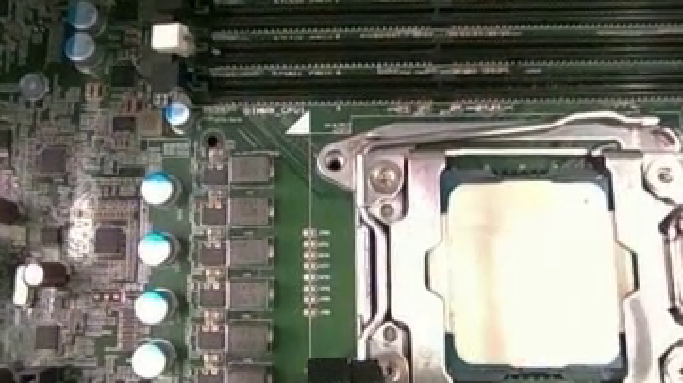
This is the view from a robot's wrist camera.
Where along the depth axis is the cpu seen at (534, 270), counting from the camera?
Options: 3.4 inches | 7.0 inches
7.0 inches
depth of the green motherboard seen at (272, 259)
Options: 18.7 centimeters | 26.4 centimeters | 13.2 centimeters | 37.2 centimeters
18.7 centimeters
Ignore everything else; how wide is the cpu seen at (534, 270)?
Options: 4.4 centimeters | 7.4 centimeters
4.4 centimeters
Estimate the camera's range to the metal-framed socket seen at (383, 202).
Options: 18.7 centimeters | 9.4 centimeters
18.7 centimeters
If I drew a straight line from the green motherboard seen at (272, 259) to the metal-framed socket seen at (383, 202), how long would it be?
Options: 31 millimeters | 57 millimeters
31 millimeters
